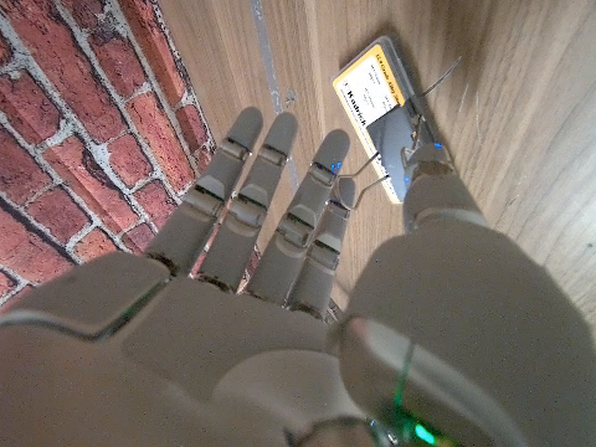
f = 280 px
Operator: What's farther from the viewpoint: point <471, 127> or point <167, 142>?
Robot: point <167, 142>
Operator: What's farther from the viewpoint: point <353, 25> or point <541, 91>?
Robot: point <353, 25>
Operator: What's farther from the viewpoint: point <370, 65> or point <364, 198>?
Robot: point <364, 198>
